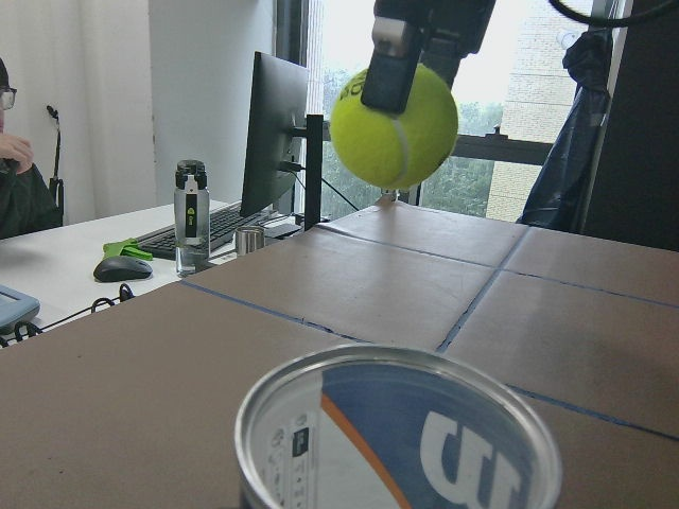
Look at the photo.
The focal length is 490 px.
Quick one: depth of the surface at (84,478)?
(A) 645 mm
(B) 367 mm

B

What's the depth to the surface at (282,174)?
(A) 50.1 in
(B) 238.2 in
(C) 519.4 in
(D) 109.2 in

A

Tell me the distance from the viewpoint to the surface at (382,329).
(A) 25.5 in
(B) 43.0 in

A

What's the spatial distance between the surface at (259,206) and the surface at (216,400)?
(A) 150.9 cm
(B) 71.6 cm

B

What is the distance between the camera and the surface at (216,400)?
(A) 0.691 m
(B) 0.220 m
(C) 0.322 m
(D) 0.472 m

D

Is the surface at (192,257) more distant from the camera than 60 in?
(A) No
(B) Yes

A

